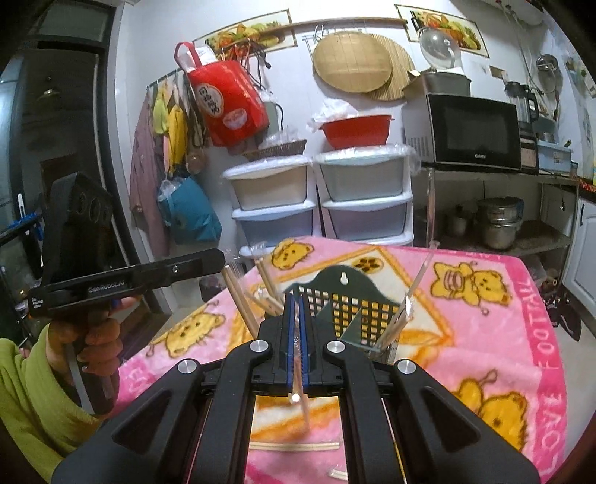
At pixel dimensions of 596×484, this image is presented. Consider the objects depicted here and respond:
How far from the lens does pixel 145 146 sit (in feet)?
3.39

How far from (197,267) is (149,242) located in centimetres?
142.9

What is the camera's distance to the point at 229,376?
0.06 metres

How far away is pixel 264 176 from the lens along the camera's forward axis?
2.613ft

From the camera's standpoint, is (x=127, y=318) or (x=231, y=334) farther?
(x=127, y=318)

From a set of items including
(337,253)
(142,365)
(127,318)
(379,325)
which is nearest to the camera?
(379,325)

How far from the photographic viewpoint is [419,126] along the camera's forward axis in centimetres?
71.3

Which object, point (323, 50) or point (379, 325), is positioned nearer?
point (379, 325)

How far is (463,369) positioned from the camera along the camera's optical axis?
234 mm

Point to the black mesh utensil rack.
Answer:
(358,302)

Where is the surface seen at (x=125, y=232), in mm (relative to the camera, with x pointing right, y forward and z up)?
(-1139, 1222, 84)

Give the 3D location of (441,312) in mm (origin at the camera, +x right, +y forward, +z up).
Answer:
(282, 365, -133)

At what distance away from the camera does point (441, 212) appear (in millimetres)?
975

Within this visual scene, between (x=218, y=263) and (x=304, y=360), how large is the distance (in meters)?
0.12

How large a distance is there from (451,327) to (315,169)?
67.5 centimetres

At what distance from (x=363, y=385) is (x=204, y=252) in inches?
5.81

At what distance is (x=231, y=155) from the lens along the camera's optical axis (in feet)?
3.52

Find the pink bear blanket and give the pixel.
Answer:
[484,357]

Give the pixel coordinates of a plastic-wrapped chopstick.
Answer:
(301,387)

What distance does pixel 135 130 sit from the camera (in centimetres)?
102.0
